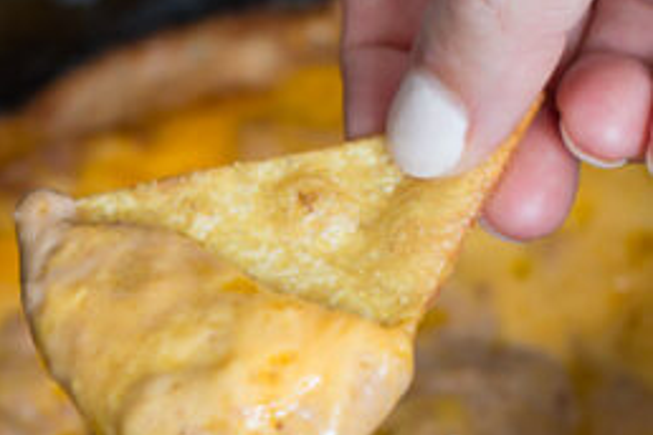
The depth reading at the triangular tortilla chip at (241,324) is 264 millimetres.
